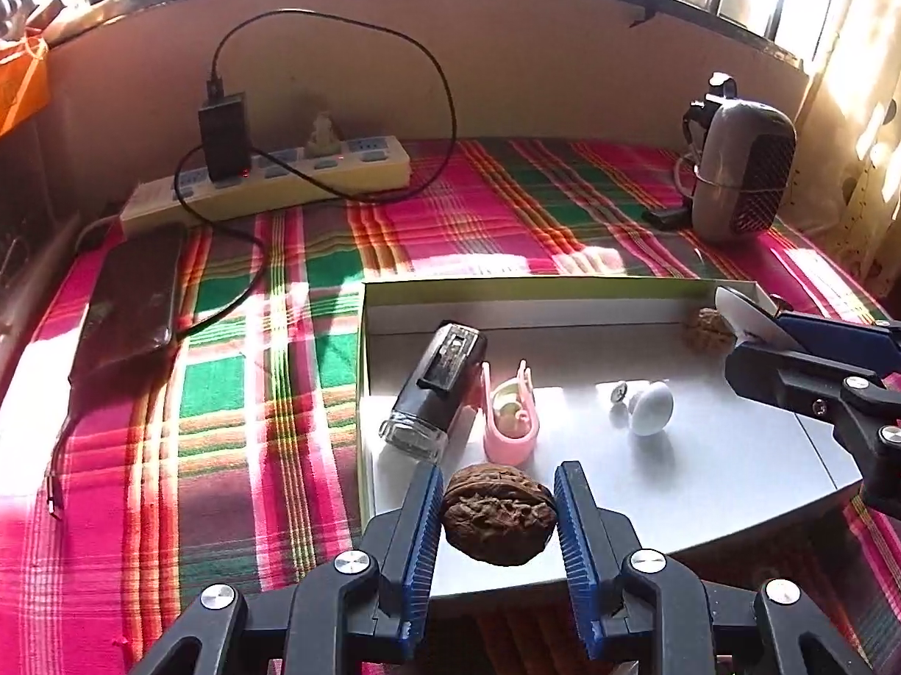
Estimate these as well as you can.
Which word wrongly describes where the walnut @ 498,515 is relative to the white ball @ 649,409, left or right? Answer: Right.
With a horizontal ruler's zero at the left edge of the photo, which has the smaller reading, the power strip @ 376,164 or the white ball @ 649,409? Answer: The power strip.
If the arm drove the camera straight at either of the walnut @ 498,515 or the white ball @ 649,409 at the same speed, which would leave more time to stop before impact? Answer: The white ball.
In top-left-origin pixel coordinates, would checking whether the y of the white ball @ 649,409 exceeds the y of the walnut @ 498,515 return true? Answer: No.
